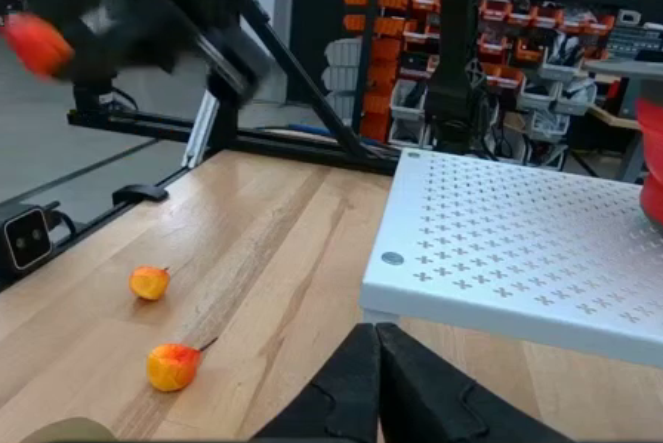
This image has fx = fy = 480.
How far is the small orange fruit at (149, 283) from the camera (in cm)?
36.6
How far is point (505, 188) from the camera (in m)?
0.310
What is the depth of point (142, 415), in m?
0.288
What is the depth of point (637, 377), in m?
0.374
